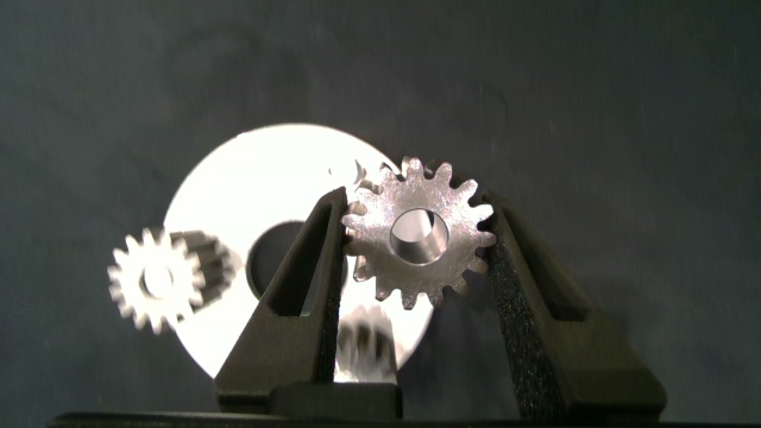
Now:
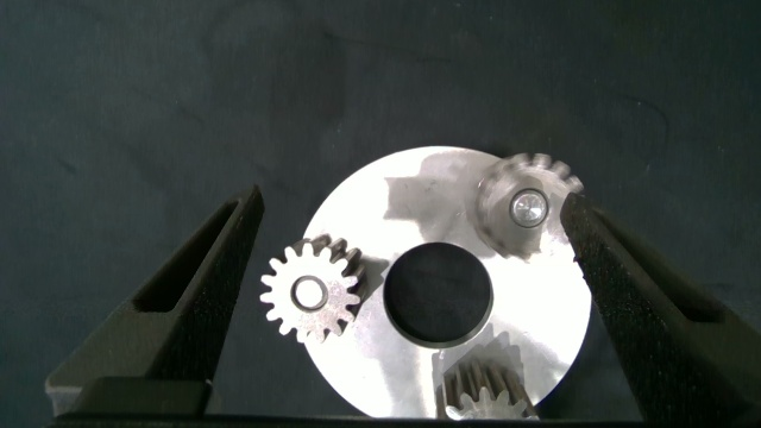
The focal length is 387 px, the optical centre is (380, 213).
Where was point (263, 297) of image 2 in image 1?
[111, 289]
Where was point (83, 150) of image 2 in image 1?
out of view
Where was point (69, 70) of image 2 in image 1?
out of view
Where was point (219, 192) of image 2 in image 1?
[89, 192]
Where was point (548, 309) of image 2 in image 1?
hidden
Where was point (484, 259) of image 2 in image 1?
hidden
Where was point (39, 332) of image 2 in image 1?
out of view
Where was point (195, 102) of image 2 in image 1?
[62, 106]
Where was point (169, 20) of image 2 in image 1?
[31, 25]
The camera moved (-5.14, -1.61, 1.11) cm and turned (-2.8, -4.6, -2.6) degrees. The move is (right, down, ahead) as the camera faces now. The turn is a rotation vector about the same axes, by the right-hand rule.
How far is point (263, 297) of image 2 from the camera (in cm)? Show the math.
Match in image 1: (111, 289)
Lens distortion: small
With the camera's turn undone = (111, 289) rotated by (2.8, 4.6, 2.6) degrees = (154, 255)
Parallax in x = 154 − 263 = -109 px
Pixels from centre = 154 − 380 = -226 px
Depth = (focal length × move right − pixels from centre × move ahead) / parallax = (387 × (-5.14) − (-226) × 1.11) / (-109) = (-1989.18 − (-250.86)) / (-109) = -1738.32 / (-109) = 15.9 cm
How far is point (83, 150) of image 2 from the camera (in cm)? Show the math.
Match in image 1: out of view, so can't triangulate
Estimated depth ≈ 20.4 cm
